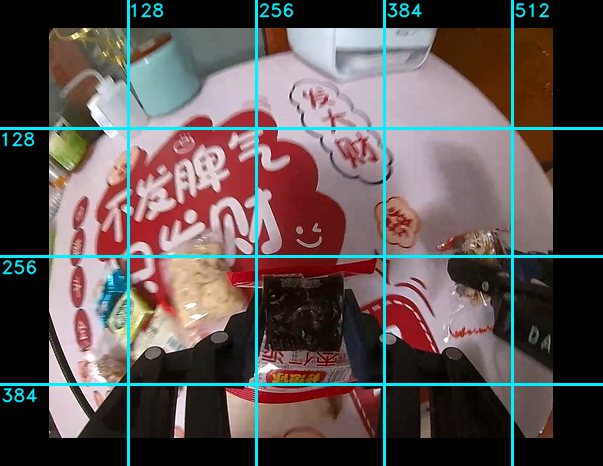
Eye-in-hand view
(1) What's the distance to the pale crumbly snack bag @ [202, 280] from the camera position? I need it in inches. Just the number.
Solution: 7
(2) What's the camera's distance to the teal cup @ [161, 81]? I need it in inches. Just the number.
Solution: 10
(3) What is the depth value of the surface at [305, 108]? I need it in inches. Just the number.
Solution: 11
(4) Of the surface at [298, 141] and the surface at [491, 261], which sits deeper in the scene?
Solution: surface at [298, 141]
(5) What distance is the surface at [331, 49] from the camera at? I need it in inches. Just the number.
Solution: 9
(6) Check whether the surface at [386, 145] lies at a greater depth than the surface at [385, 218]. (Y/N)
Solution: Y.
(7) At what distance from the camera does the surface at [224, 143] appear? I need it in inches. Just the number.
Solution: 11
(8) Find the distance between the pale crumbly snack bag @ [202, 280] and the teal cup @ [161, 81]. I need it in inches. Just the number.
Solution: 13
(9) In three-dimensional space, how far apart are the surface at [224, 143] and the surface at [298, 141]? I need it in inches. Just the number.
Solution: 4
